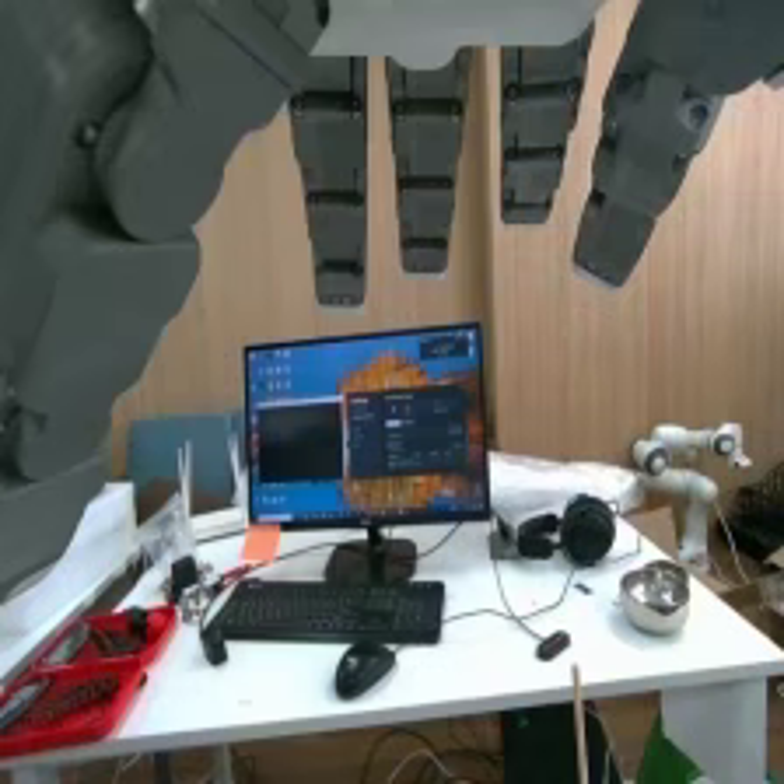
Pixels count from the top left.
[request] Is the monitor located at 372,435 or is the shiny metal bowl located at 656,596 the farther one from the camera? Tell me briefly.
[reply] The monitor sits farther back.
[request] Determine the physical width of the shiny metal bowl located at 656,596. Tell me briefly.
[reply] 11.1 centimeters wide.
